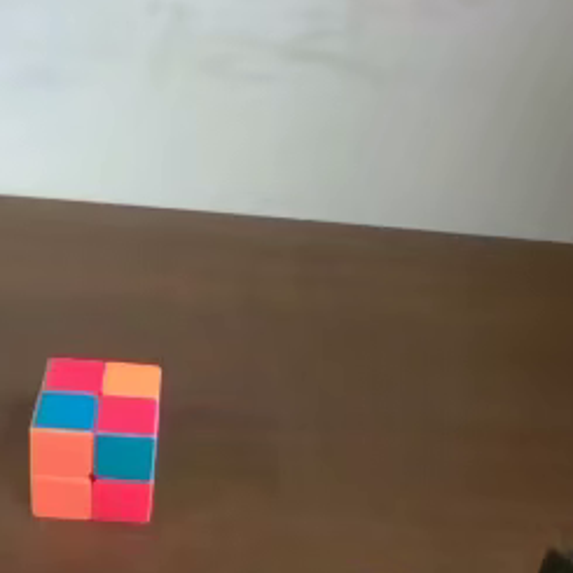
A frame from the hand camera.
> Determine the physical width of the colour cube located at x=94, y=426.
50 mm
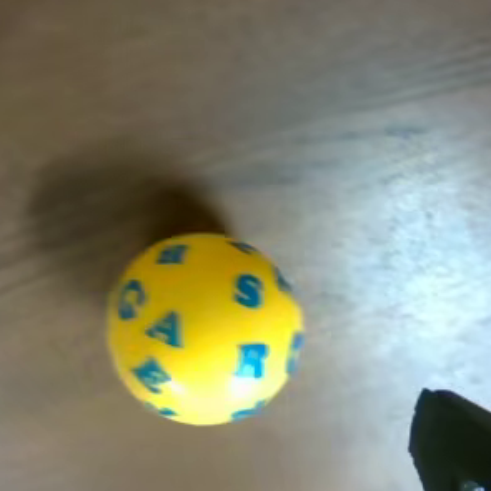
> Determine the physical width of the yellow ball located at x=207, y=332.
62 mm
